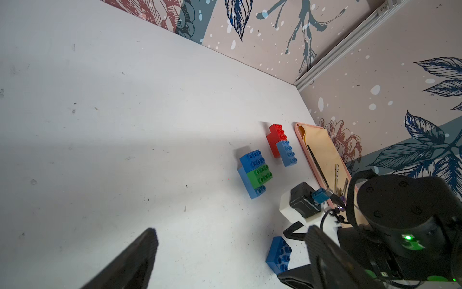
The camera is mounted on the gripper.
Picture a shutter sliding down over the image from the top. Which gets covered first: the green brick at 259,176 or the blue brick at 278,258?
Options: the blue brick | the green brick
the green brick
If the gripper ignored the item closer to the image's bottom edge, which of the blue brick at 278,258 or the green brick at 259,176 would it pick?
Options: the blue brick | the green brick
the green brick
